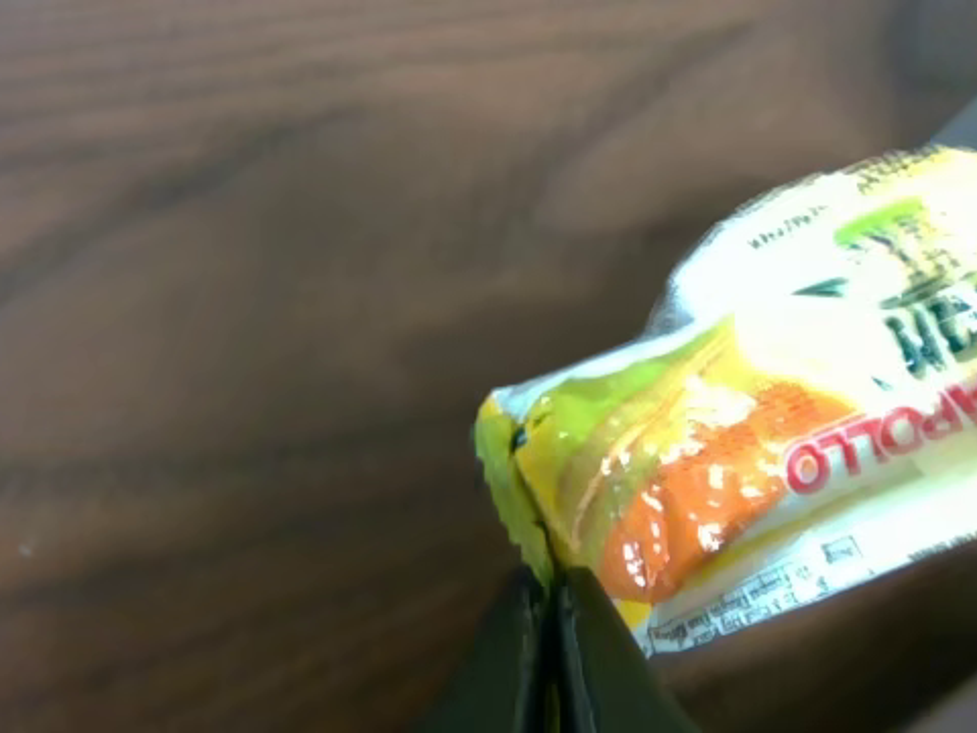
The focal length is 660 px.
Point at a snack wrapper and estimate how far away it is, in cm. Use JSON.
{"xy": [902, 373], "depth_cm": 8.6}
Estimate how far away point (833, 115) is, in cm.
17.0
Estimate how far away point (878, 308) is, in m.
0.09
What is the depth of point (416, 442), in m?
0.12
